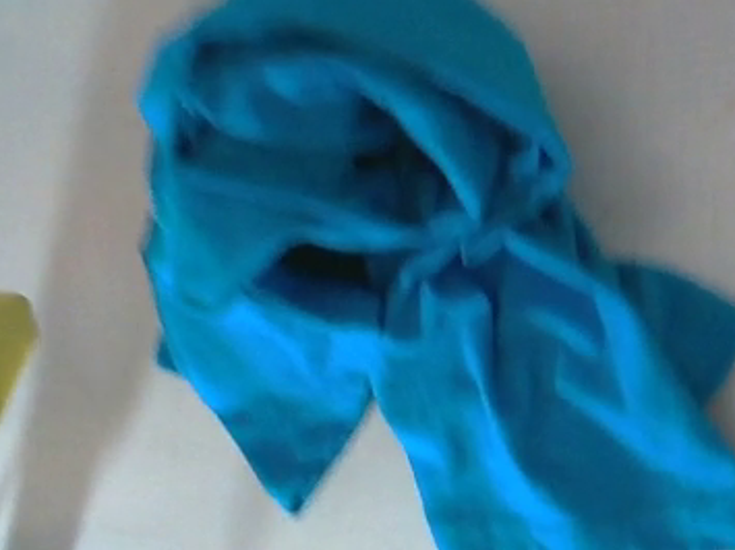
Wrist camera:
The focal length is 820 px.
Depth ordering question: the point at (479, 431) in front of the point at (396, 58) relative to the camera?
Answer: no
Hey, which is nearer the camera, the point at (386, 474) or the point at (452, 253)?
Answer: point at (452, 253)
Which has the larger depth value, the point at (158, 304) or the point at (369, 375)?
Answer: point at (158, 304)
depth from camera for the point at (270, 524)
Answer in inches.
Answer: 15.7
what is distance between the point at (452, 253) and the point at (369, 375)
Answer in inches.
Answer: 2.9
